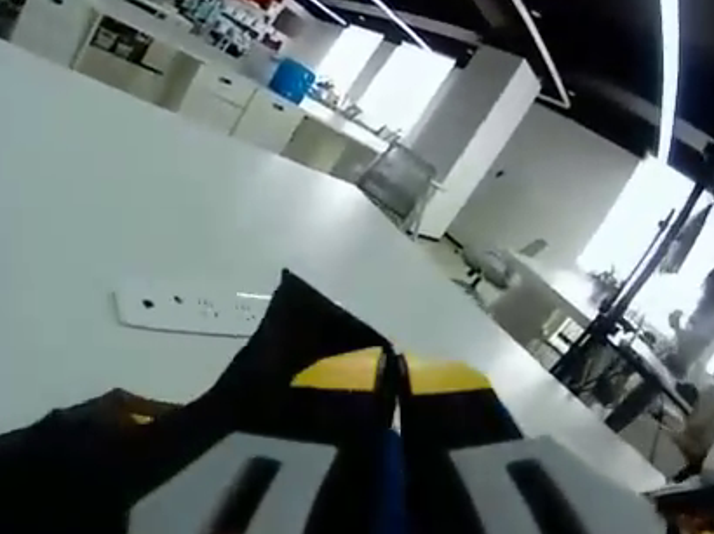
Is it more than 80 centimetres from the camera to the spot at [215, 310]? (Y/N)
N
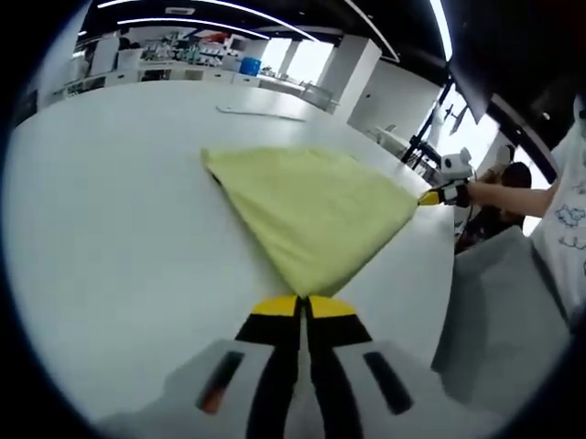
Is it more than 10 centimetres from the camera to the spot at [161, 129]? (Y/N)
Y
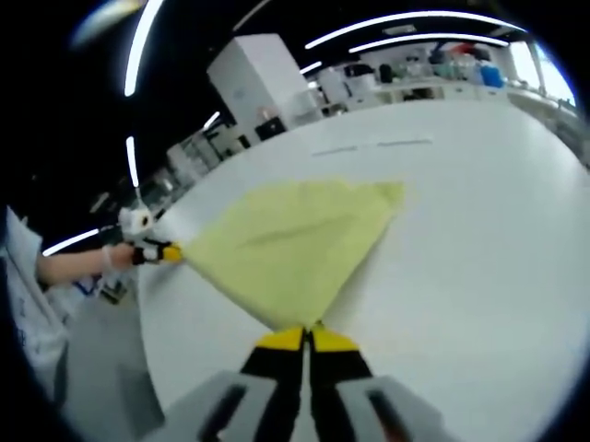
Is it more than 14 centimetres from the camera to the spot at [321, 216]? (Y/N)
Y
